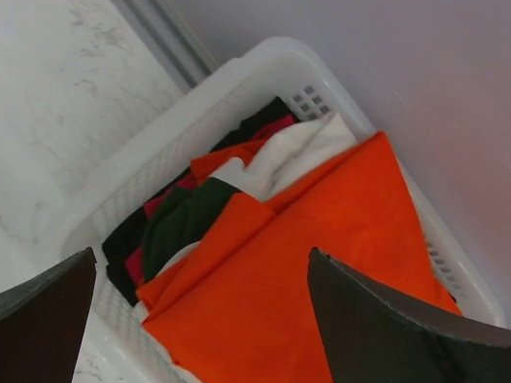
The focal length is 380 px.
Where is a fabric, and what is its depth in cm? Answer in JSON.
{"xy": [185, 216], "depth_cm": 27.6}
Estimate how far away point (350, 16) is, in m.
0.27
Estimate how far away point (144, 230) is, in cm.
28.7
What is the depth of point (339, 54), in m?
0.30
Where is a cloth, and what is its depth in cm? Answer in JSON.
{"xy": [232, 320], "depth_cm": 24.5}
